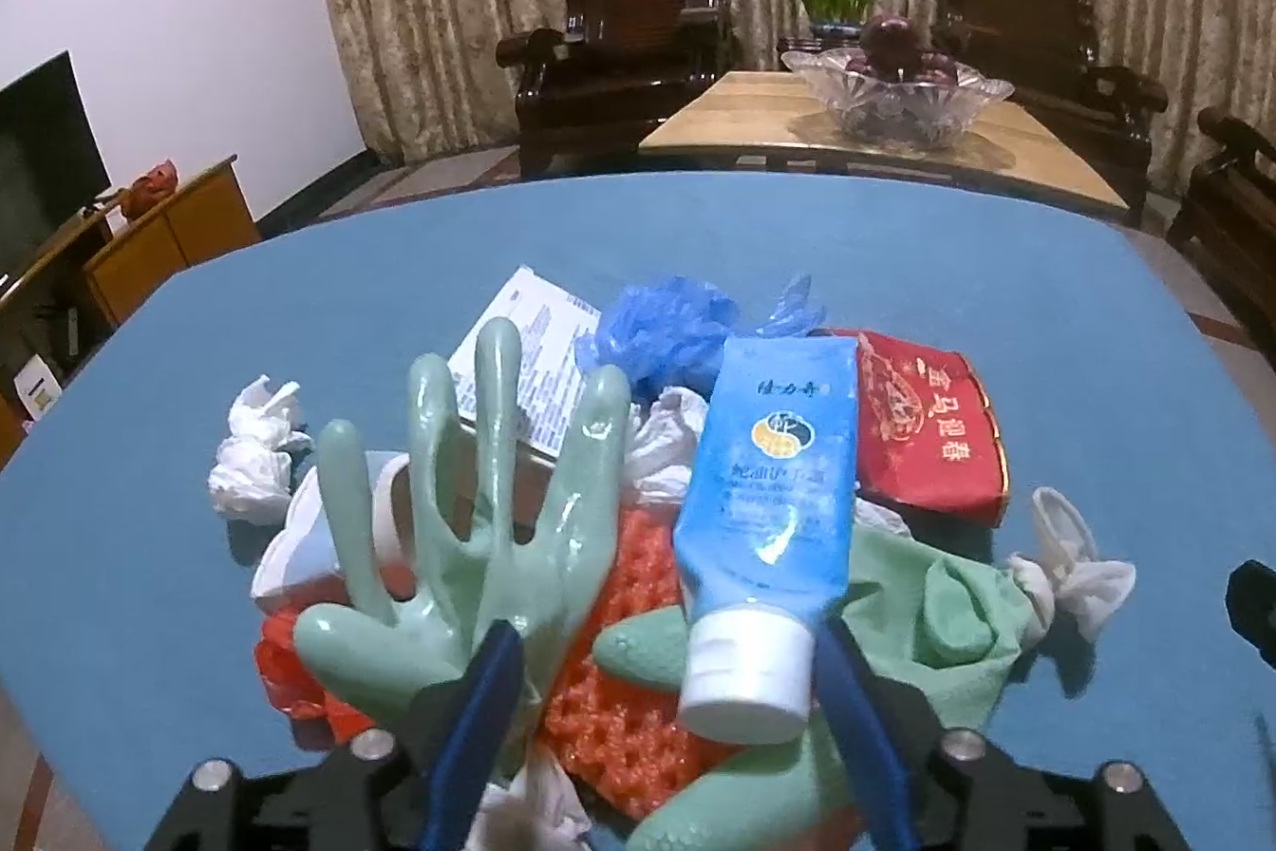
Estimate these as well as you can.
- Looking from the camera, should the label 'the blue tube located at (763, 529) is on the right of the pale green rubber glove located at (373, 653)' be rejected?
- no
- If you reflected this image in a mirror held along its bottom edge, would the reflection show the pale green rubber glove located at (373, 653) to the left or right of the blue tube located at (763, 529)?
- left
